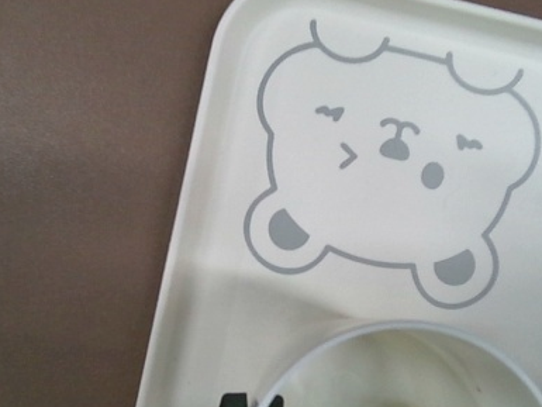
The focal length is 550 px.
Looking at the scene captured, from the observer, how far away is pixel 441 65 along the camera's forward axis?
0.648ft

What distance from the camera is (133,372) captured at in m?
0.199

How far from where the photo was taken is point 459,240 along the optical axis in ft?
0.646

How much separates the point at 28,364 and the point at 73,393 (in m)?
0.020

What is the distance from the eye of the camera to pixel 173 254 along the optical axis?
0.187m

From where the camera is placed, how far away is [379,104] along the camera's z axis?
0.197 m

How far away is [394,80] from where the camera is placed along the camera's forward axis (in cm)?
19.7

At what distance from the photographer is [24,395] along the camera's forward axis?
0.199 meters

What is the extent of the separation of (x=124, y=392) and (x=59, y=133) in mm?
98

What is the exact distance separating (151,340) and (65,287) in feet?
0.131

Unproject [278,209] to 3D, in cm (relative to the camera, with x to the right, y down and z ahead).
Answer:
(0.3, 0.2, 19.7)

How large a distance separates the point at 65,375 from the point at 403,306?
12.7 centimetres

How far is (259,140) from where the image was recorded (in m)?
0.197

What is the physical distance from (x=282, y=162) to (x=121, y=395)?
0.104 metres

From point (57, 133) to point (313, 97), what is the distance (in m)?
0.093

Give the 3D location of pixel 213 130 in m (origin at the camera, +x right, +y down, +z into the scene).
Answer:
(-0.020, -0.025, 0.193)

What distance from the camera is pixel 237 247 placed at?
0.647 feet

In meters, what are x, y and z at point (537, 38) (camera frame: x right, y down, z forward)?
(0.094, -0.058, 0.193)
